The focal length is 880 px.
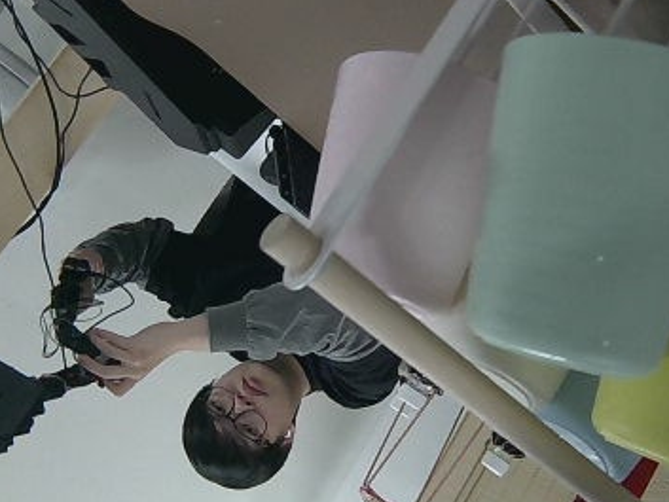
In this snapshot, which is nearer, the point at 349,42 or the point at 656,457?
the point at 656,457

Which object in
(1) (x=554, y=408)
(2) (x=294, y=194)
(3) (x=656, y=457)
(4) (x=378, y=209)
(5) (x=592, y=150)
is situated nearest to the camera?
(5) (x=592, y=150)

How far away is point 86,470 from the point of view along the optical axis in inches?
98.29

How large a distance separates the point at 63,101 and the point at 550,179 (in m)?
1.08

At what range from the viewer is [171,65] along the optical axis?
2.363ft

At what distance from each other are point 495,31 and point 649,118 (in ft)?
0.73

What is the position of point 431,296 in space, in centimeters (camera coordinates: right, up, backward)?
(3.5, -1.6, -31.3)

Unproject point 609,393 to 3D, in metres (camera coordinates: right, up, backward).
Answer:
(0.088, -0.046, -0.277)

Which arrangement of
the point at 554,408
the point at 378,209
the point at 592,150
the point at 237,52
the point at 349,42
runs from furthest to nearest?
the point at 237,52, the point at 349,42, the point at 554,408, the point at 378,209, the point at 592,150

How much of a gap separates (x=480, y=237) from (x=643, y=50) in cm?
6.8

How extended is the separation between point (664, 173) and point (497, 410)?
114mm

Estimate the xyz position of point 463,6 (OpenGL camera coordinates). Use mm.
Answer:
(42, 79, -288)

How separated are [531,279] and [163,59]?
1.790 ft

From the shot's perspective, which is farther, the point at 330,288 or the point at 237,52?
the point at 237,52

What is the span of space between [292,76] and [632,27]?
0.31 m

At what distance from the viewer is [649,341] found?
228 millimetres

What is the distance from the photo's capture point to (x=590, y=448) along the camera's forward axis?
1.126 feet

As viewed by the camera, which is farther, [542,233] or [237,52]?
[237,52]

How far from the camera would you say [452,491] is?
220.4 cm

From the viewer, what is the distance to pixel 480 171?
31.0 centimetres

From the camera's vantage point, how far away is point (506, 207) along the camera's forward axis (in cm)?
23.8

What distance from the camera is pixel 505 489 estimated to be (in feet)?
6.81

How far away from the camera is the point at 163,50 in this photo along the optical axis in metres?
0.71
